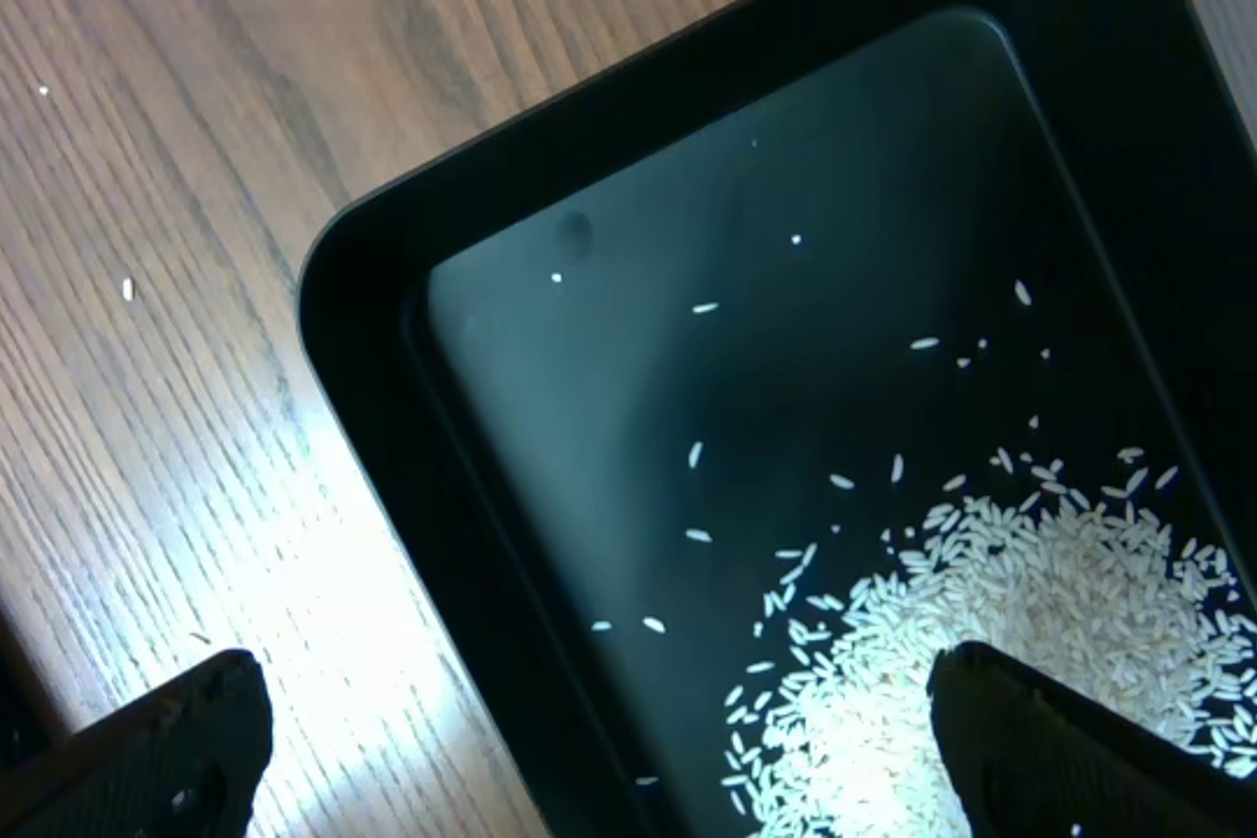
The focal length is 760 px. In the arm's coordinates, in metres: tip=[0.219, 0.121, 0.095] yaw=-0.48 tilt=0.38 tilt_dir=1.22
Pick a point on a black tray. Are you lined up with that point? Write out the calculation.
Black tray: at (985, 143)
Going straight down, the gripper lands at: (610, 520)
Error right in the image ≈ 0.089 m
Error up in the image ≈ 0.095 m
Image right, in the arm's axes = (cos(yaw), sin(yaw)) = (cos(-0.48), sin(-0.48)) = (0.887, -0.462)
Image up, in the arm's axes = (-sin(yaw), cos(yaw)) = (0.462, 0.887)
Move = error right * image right + error up * image up = 0.089 * (0.887, -0.462) + 0.095 * (0.462, 0.887) = (0.123, 0.043) m
New position = tip + move = (0.219, 0.121) + (0.123, 0.043) = (0.342, 0.164) m
Distance to move = sqrt(0.123^2 + 0.043^2) = 0.130 m
Lined up (within 0.02 m)? 0.130 >= 0.02, so no
